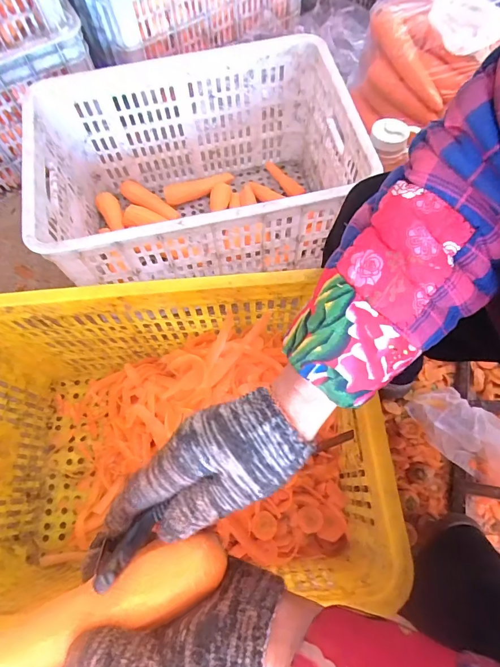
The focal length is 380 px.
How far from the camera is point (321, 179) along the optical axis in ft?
2.614

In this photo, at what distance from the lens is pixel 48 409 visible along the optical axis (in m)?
0.694

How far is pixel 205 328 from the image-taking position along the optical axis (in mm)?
577

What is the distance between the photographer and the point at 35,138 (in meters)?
0.604

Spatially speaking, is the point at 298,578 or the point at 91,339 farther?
the point at 91,339

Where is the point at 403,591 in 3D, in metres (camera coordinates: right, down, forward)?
(0.138, 0.232, 0.341)

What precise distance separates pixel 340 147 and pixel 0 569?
0.849 m

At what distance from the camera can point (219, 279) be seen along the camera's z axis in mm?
471

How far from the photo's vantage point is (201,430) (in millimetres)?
235

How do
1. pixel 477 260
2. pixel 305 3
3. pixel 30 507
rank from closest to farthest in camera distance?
pixel 477 260, pixel 30 507, pixel 305 3

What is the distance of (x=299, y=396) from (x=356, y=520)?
1.079 feet

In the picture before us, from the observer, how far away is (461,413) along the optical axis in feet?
1.972

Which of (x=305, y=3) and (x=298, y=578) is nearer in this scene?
(x=298, y=578)

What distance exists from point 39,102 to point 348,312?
713 mm

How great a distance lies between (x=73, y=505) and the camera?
25.27 inches

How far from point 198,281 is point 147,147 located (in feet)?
1.571

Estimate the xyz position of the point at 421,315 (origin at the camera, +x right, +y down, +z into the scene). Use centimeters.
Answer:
(10.7, -1.1, 23.6)

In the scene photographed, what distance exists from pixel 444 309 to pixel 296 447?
13.0cm

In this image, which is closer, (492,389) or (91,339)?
(91,339)

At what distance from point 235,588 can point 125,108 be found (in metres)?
0.773

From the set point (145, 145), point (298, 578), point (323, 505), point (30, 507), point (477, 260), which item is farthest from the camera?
point (145, 145)

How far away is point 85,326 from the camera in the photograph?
537mm

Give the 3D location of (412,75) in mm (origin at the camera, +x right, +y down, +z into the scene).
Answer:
(298, -474, 696)
